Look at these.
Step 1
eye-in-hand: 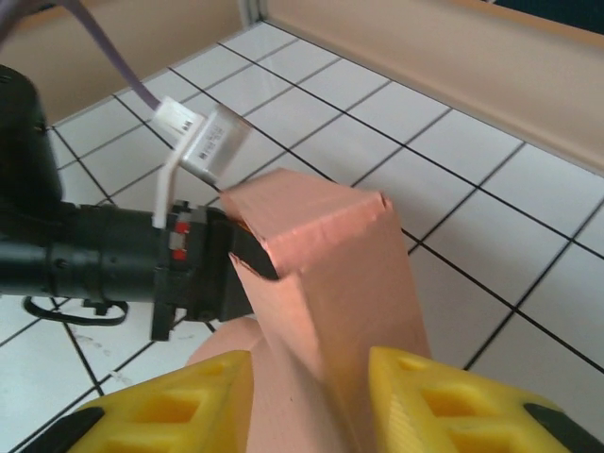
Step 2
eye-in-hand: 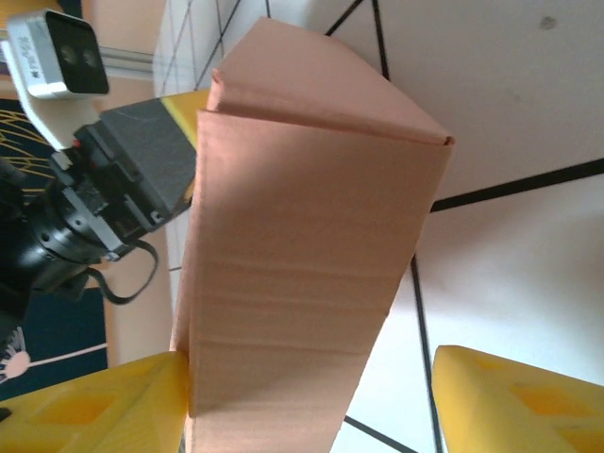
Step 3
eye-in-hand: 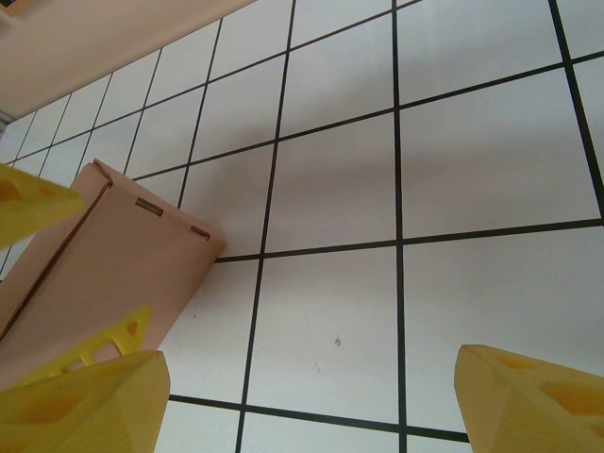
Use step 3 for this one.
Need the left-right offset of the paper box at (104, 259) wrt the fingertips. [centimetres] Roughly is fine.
My estimate is 12 centimeters to the left.
